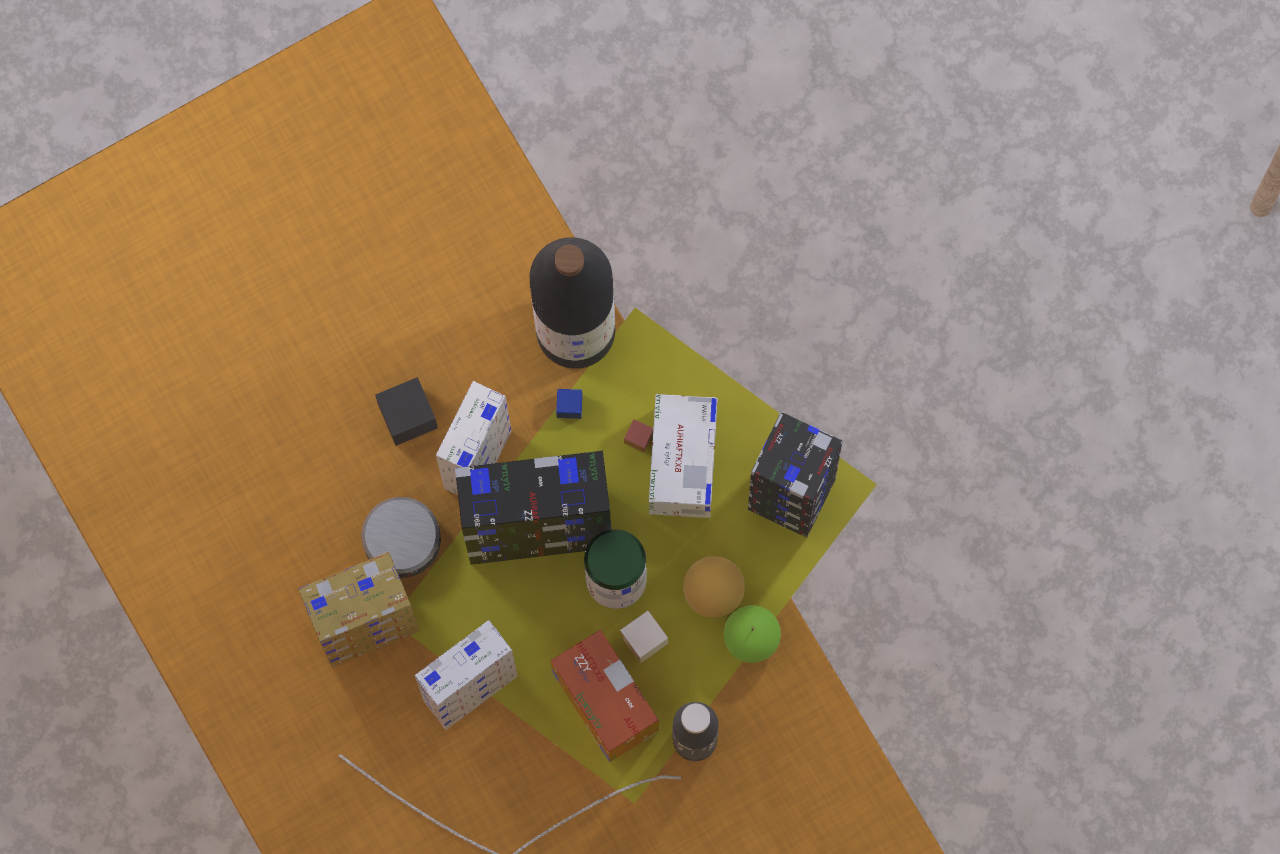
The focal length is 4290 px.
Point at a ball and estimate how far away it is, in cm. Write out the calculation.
Position in the image: (714, 586)
Endpoints: (714, 556), (714, 617)
Size in the image = 617 − 556 = 61 px
Real size ≈ 6.6 cm
Depth = focal length × real size ÷ size in the image = 4290 × 6.6 ÷ 61 = 464.2 cm
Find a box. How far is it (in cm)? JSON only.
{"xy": [794, 474], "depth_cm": 450.2}
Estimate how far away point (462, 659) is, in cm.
449.1
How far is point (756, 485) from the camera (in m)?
4.557
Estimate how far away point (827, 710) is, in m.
4.654
